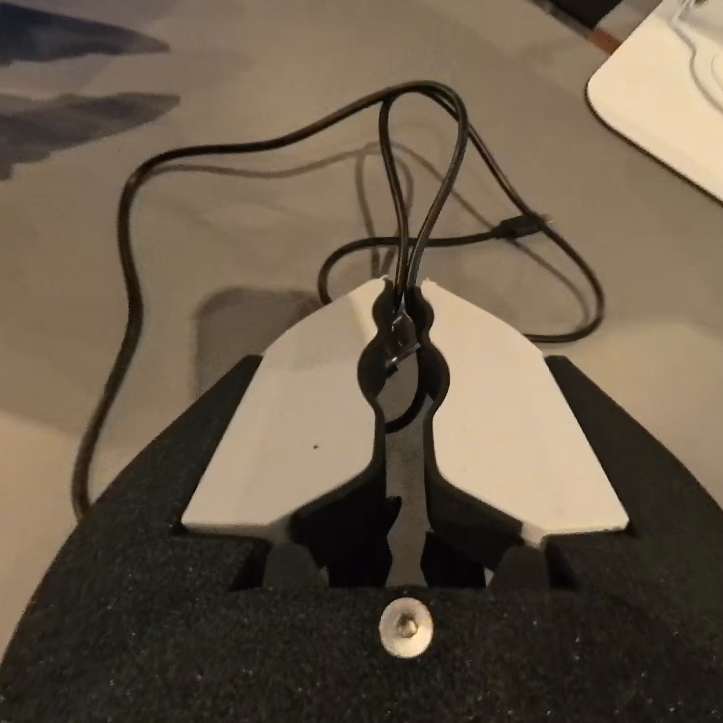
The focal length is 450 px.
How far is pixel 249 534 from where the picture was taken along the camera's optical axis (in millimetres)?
66

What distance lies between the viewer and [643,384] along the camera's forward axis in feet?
0.602

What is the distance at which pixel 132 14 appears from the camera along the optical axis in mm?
224

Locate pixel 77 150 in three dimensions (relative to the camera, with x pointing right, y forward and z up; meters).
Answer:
(-0.119, 0.194, 0.090)

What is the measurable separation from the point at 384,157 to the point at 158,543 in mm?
187

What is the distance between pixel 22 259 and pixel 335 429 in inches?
6.37

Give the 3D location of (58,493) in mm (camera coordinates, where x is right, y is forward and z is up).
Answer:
(-92, 153, -39)

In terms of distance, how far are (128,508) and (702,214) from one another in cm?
28.5

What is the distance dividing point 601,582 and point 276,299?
0.491 feet

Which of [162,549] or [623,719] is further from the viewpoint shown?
[162,549]

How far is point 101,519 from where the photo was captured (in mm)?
70

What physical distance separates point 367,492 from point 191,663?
2.9cm

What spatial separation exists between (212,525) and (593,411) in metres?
0.065

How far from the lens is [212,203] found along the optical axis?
7.56 inches

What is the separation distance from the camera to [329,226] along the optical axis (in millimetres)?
194

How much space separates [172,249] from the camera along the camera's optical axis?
0.602 ft

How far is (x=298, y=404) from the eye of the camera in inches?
3.35

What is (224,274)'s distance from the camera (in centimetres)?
18.2

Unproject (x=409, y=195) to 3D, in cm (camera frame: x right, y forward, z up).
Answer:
(2.3, 20.4, 8.0)
